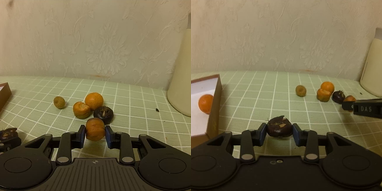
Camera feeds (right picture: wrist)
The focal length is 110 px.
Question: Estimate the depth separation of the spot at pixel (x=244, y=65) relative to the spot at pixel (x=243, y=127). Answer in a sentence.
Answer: Compared with the spot at pixel (x=243, y=127), the spot at pixel (x=244, y=65) is farther from the lens by 23.0 cm.

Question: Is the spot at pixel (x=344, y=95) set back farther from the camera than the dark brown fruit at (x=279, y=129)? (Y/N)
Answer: Y

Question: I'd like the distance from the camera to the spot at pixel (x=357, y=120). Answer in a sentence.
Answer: The camera is separated from the spot at pixel (x=357, y=120) by 21.3 cm.

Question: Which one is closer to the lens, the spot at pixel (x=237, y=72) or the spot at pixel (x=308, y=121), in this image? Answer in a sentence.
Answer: Looking at the spot at pixel (x=237, y=72) and the spot at pixel (x=308, y=121), what sits nearer the lens is the spot at pixel (x=308, y=121).

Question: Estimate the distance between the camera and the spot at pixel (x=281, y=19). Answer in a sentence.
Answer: The camera sees the spot at pixel (x=281, y=19) at a depth of 32.0 cm.

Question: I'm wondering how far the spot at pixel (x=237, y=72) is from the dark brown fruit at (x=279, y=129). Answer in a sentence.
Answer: The distance separating the dark brown fruit at (x=279, y=129) and the spot at pixel (x=237, y=72) is roughly 30.9 cm.

